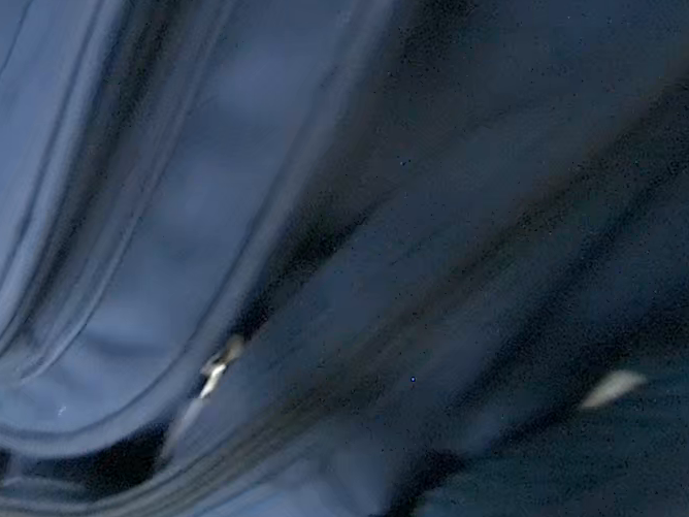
distance from camera to the point at <26, 381>? Answer in inches.
5.6
Estimate how far from the lens the point at <212, 104> is. Answer in inches.
4.7
What's the camera's distance to the point at <245, 0>? Answer in inches.
4.5
Check: the point at <57, 216> nearer than 8.6 inches to camera? (Y/N)
Y
What distance is the point at <225, 426> from the camera at? Answer in inches.
5.1
